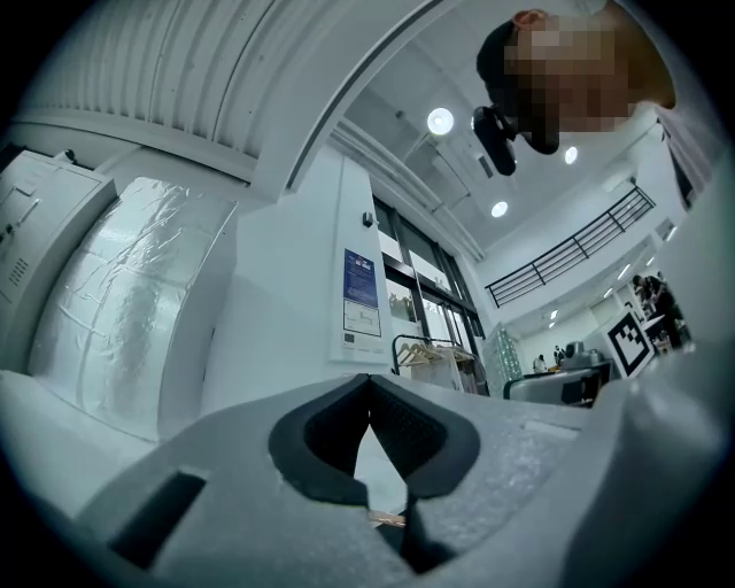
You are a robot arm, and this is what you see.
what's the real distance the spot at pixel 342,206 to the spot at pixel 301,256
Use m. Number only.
0.98
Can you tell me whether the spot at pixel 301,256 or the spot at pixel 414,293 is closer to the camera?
spot at pixel 301,256
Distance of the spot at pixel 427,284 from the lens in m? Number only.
2.73
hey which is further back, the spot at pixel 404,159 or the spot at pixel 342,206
spot at pixel 404,159
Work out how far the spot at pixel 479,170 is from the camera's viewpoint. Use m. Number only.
3.55
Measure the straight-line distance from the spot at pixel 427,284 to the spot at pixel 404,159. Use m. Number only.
3.24
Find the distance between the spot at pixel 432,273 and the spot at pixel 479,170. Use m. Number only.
3.26
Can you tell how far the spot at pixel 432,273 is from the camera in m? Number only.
3.43
